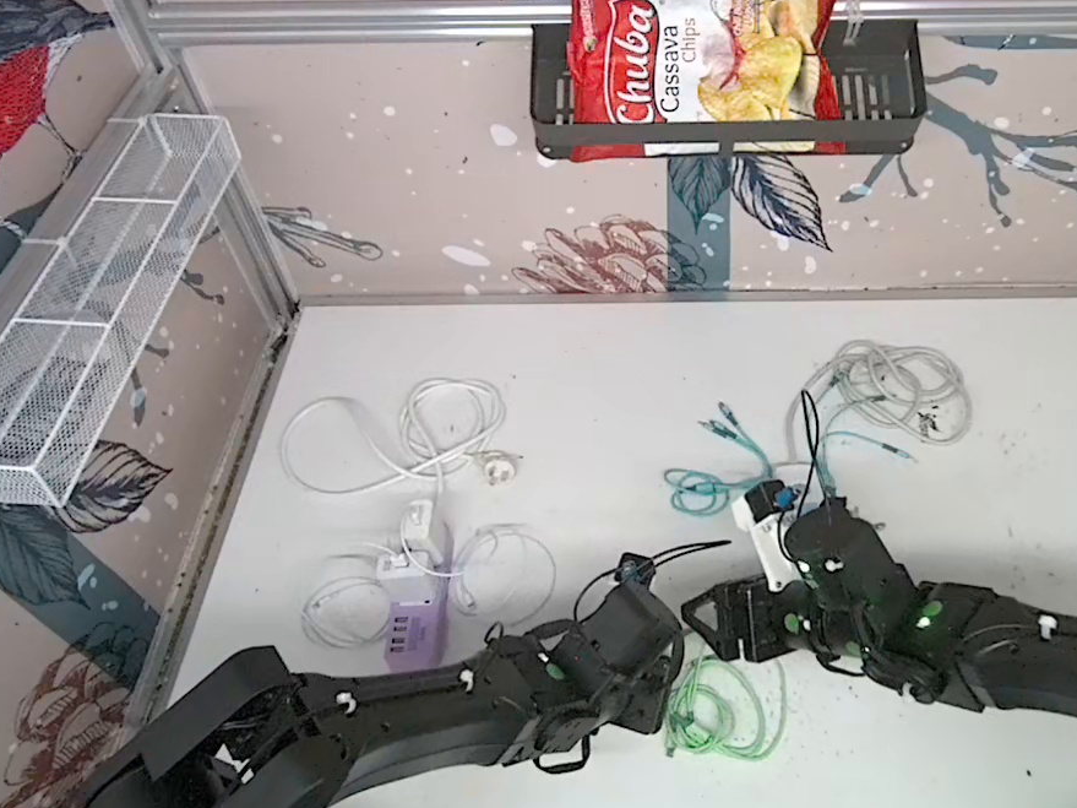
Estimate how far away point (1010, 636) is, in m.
0.586
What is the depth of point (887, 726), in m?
0.861
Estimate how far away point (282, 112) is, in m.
1.081
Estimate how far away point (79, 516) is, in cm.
86.8
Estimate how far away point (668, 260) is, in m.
1.260
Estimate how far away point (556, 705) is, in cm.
61.7
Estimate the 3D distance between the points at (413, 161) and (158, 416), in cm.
42.6
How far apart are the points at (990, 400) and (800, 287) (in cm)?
31.3
